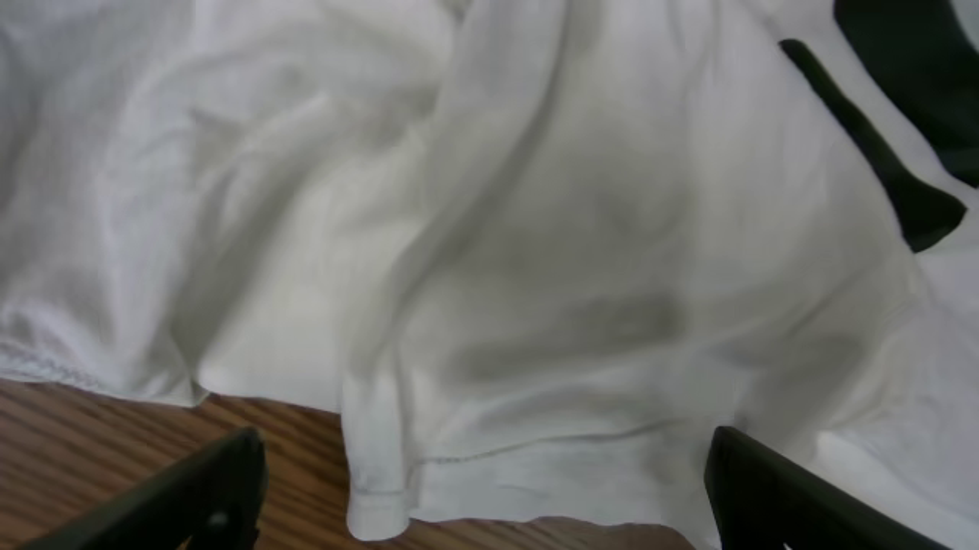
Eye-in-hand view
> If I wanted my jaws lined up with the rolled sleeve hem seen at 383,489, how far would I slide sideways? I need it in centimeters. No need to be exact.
Just about 3 cm left.
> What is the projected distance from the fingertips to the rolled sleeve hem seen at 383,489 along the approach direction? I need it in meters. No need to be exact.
I'd say 0.04 m.
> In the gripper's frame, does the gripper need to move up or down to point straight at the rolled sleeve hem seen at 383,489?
Move the gripper down.
